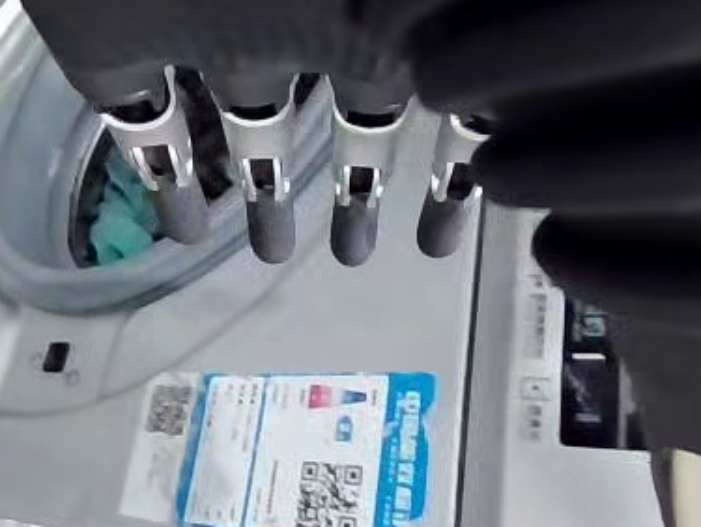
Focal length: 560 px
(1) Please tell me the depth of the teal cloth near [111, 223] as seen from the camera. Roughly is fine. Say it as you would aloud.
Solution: four hundred seventy-three millimetres
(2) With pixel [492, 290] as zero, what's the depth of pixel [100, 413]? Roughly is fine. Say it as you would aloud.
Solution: eighty-six millimetres
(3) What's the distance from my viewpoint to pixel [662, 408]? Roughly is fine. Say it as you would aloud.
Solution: sixty-four millimetres
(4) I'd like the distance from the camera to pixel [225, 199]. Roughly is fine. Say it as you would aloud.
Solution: two hundred eighty-four millimetres
